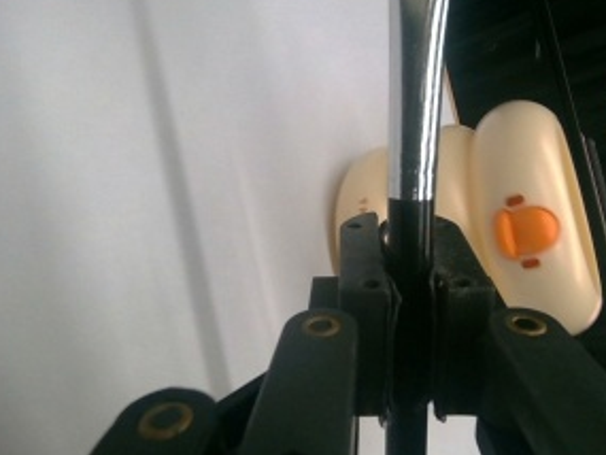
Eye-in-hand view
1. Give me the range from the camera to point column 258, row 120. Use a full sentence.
The depth of point column 258, row 120 is 18.6 centimeters.
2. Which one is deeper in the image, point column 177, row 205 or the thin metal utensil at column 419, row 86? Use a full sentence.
Of the thin metal utensil at column 419, row 86 and point column 177, row 205, the one with the larger depth is point column 177, row 205.
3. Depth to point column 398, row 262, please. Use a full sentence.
The range from the camera to point column 398, row 262 is 8.4 centimeters.
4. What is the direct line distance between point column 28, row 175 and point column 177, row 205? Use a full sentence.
In the real scene, point column 28, row 175 and point column 177, row 205 are separated by 4.1 centimeters, point to point.
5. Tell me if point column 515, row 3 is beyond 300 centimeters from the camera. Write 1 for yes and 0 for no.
0
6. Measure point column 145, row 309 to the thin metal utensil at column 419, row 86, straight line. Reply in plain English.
Straight-line distance, point column 145, row 309 to the thin metal utensil at column 419, row 86: 9.5 centimeters.
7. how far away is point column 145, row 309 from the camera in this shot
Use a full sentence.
The distance from the camera to point column 145, row 309 is 13.1 centimeters.
